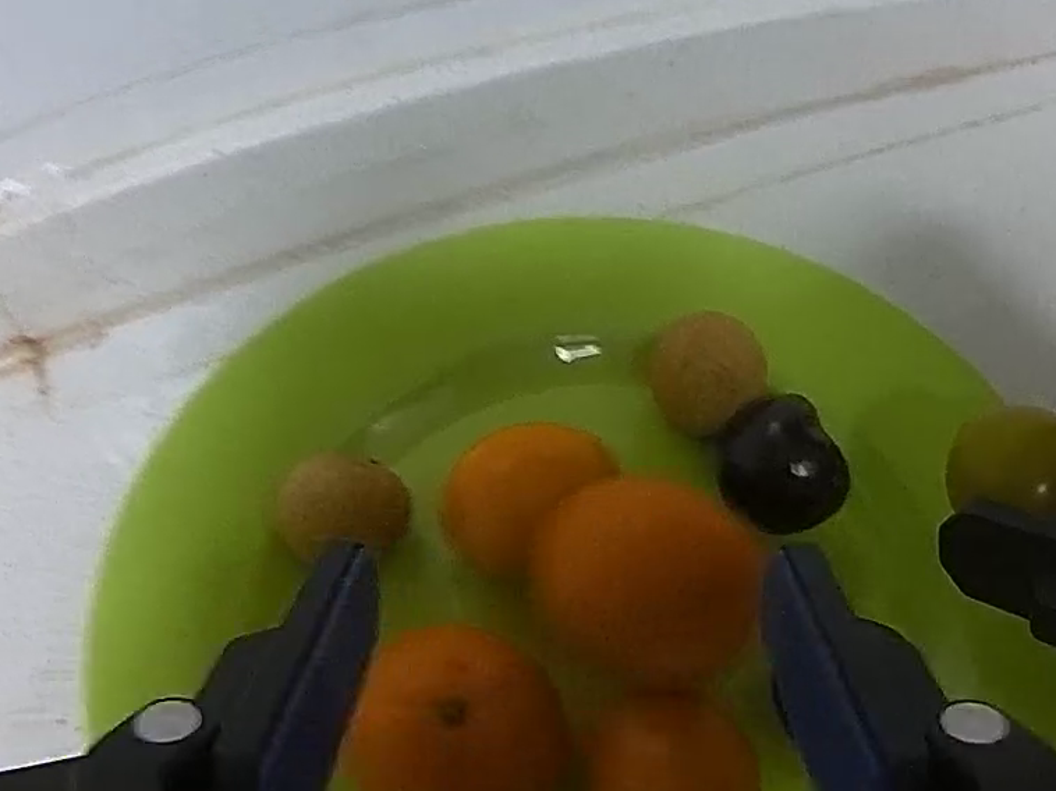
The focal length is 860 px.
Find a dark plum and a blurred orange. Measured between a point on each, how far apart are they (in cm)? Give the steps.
Dark plum: pixel (783, 461), depth ≈ 17.4 cm
Blurred orange: pixel (648, 575), depth ≈ 13.5 cm
Difference in the image plane ≈ 3.4 cm
Depth difference = 17.4 - 13.5 = 3.9 cm
Distance = sqrt(difference in the image plane^2 + depth difference^2) = sqrt(3.4^2 + 3.9^2) = 5.2 cm
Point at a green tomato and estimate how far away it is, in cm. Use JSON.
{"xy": [1020, 457], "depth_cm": 13.4}
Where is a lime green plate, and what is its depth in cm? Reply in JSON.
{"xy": [190, 508], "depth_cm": 16.9}
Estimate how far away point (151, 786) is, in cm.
6.5
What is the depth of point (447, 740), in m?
0.126
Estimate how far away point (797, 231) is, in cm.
25.8
